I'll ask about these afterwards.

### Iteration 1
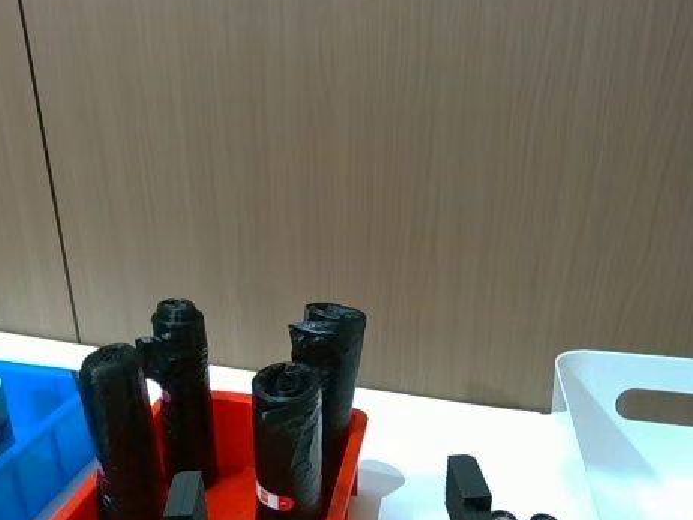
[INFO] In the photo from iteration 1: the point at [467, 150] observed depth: 21.8 inches

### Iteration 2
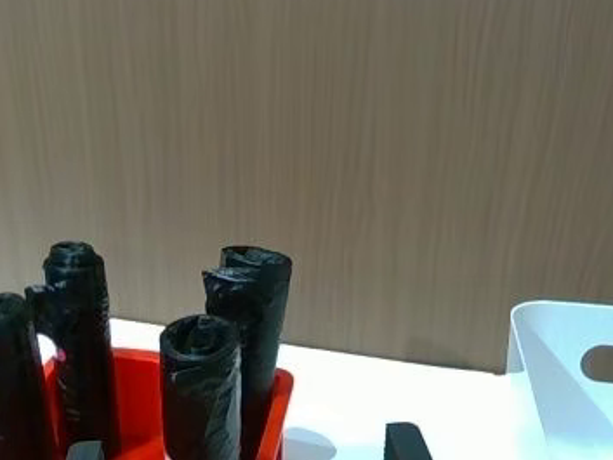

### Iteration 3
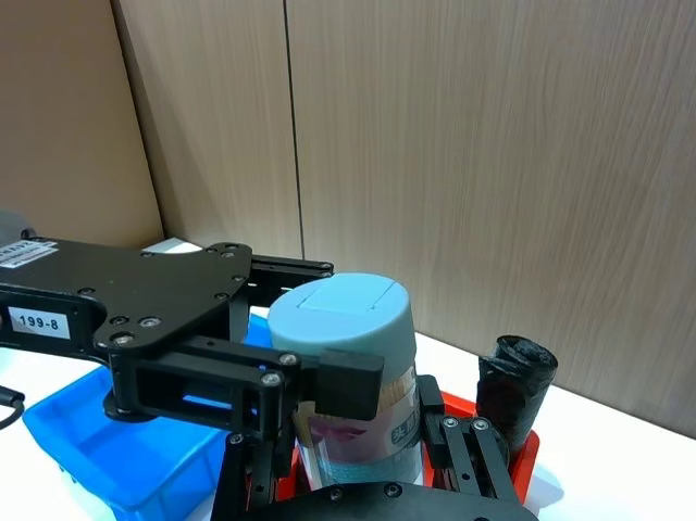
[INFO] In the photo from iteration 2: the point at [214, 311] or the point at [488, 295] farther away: the point at [488, 295]
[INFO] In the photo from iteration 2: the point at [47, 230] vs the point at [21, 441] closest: the point at [21, 441]
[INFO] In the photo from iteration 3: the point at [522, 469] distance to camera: 13.4 inches
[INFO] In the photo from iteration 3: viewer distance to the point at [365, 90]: 20.9 inches
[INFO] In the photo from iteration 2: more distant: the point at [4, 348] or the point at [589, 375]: the point at [589, 375]
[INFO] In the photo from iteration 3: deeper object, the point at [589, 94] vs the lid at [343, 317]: the point at [589, 94]
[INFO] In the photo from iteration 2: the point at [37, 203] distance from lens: 26.3 inches
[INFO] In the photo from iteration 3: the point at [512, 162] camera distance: 18.0 inches
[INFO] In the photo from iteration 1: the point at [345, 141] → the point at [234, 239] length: 6.4 inches
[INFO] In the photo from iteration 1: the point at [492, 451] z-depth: 21.5 inches
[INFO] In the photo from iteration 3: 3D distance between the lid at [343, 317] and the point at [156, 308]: 2.4 inches
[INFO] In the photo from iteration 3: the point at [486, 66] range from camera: 17.2 inches
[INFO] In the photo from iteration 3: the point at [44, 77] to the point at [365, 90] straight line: 21.8 inches
